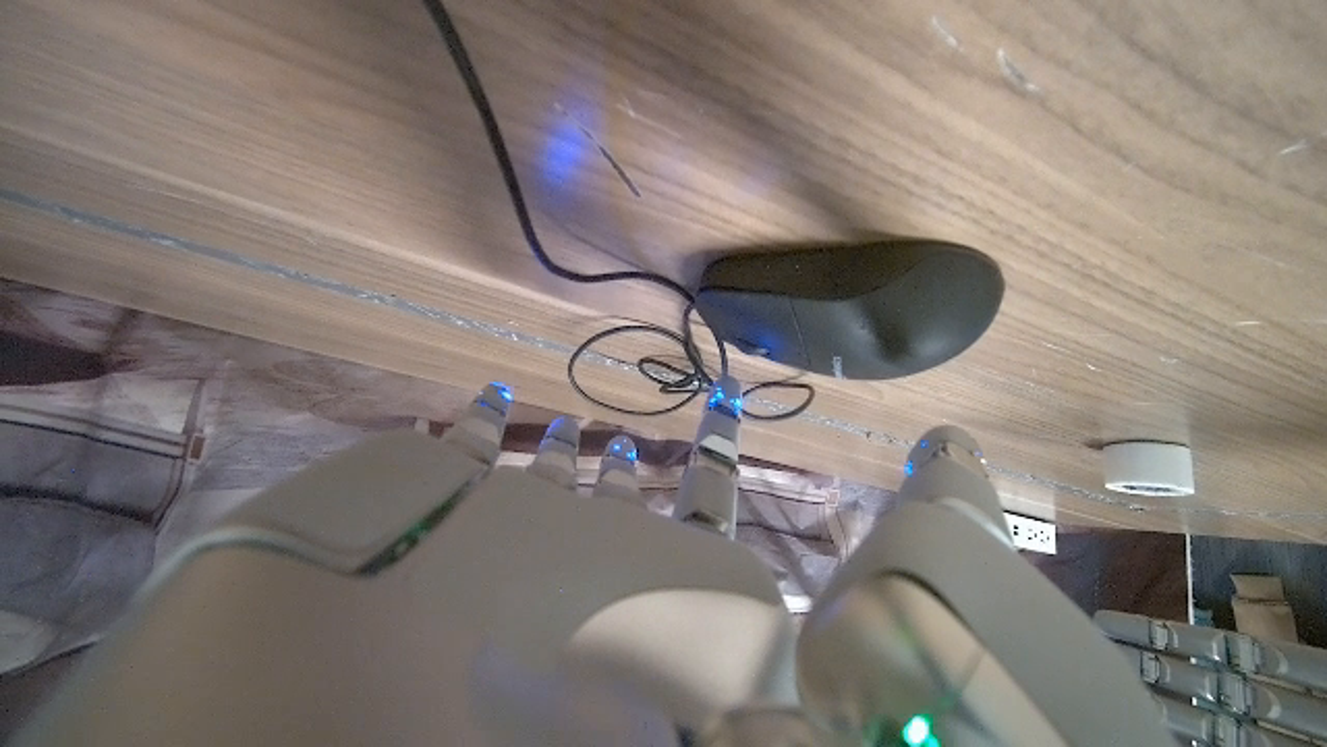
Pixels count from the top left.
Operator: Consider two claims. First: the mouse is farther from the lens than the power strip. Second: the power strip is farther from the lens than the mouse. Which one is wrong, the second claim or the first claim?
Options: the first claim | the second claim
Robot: the first claim
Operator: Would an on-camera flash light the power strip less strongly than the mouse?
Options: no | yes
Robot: yes
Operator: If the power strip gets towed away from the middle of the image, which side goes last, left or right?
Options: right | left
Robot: left
